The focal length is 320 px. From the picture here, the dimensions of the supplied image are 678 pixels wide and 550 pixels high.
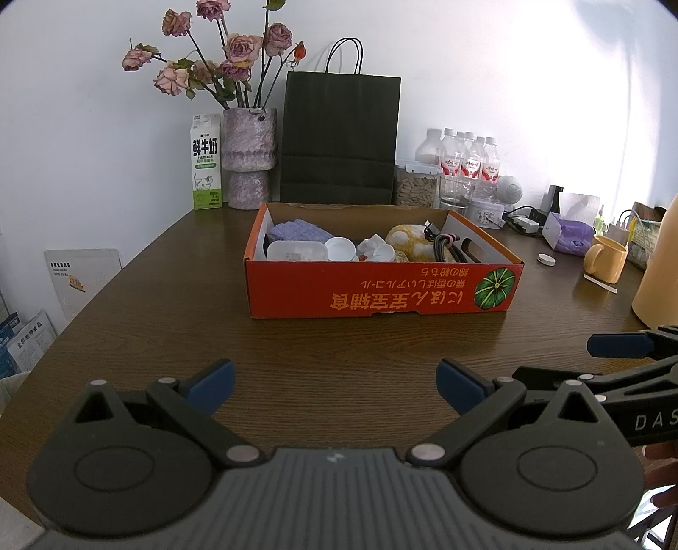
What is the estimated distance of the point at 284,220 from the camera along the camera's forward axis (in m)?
0.51

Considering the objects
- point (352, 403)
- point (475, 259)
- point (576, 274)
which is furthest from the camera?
point (576, 274)

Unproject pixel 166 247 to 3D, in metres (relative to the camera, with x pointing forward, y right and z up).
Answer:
(0.503, -0.302, 0.064)

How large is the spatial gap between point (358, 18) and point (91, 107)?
812mm

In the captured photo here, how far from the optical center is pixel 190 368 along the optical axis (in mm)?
265

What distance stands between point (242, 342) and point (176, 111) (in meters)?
0.73

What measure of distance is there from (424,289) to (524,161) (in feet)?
2.36

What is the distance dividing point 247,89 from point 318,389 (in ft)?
1.98

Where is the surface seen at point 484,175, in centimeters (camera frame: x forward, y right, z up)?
(73.8, 39.1, 28.6)

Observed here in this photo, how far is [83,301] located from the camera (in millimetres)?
933

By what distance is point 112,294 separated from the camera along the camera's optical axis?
360 mm

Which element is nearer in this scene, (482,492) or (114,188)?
(482,492)

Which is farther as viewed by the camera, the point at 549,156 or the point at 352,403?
the point at 549,156

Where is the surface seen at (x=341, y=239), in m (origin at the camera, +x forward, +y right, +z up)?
(0.415, 0.007, 0.058)

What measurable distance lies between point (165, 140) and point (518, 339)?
91.3cm

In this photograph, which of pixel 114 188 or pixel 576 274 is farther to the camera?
pixel 114 188

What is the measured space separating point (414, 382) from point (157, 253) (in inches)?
17.96

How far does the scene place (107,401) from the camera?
6.7 centimetres

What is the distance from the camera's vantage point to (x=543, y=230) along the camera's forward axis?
688mm

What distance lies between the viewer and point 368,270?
31.7 cm

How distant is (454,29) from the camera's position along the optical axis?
1.923 feet

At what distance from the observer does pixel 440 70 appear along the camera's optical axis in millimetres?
649

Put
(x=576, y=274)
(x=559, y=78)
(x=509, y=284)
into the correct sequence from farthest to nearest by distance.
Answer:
(x=559, y=78), (x=576, y=274), (x=509, y=284)
